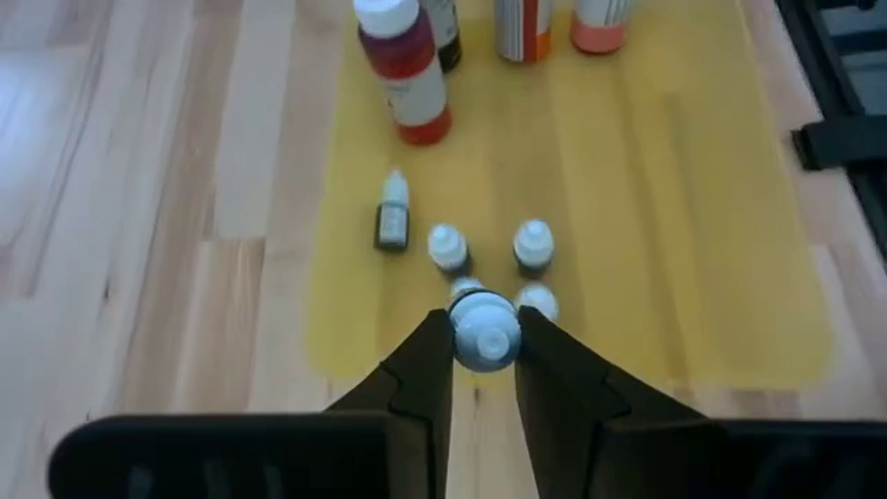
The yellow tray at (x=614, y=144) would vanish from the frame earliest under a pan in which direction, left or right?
Left.
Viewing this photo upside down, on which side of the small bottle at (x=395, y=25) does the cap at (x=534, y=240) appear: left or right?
Left.
